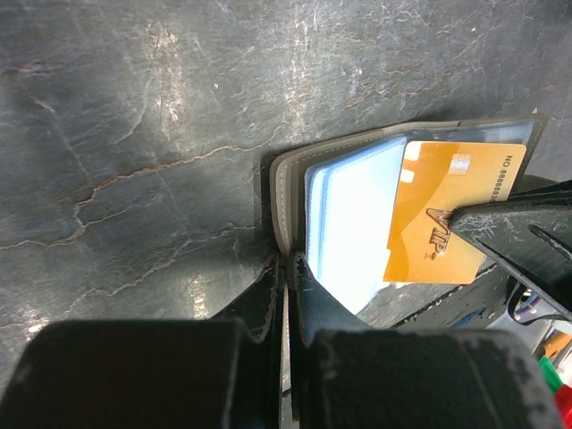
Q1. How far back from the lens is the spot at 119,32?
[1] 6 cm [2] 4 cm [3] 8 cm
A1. 3

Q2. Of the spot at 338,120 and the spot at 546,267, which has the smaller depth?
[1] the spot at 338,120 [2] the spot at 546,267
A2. 1

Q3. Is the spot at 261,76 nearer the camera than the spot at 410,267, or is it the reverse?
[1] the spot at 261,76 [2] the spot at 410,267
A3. 1

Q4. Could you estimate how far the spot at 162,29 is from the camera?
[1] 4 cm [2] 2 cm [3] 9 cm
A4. 3

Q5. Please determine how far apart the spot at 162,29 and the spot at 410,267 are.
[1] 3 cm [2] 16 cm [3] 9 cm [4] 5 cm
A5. 2

